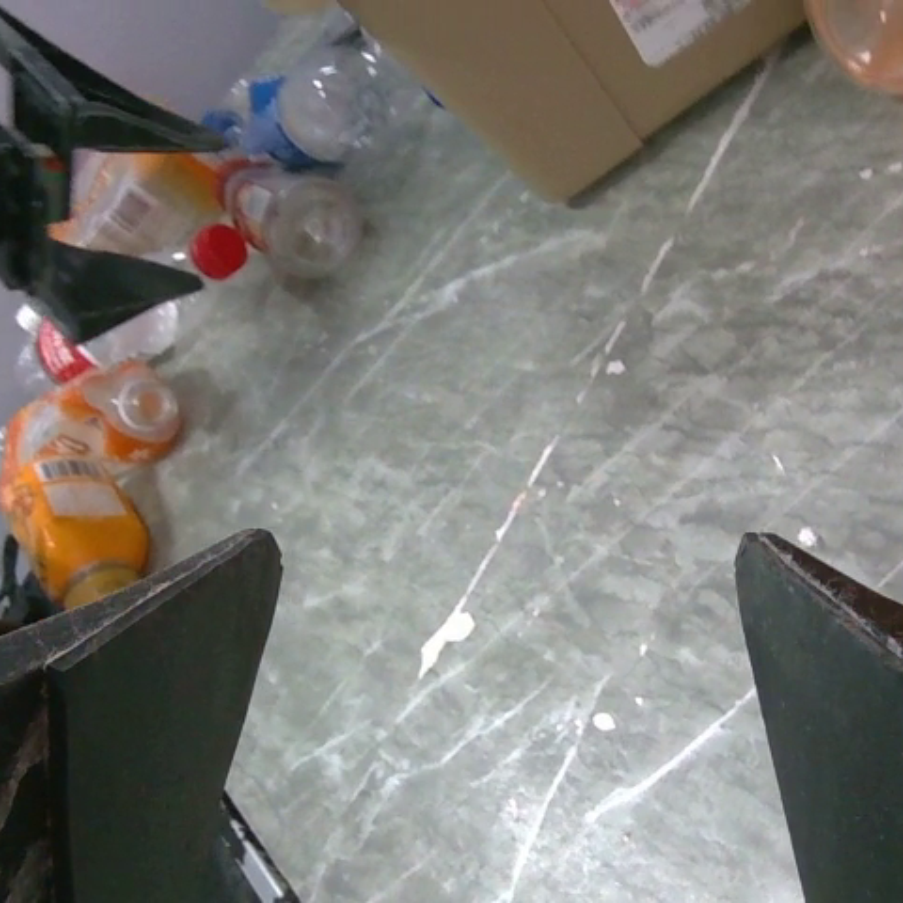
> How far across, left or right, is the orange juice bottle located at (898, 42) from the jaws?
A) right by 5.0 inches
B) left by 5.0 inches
A
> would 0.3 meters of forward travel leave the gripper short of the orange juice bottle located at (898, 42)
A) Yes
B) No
B
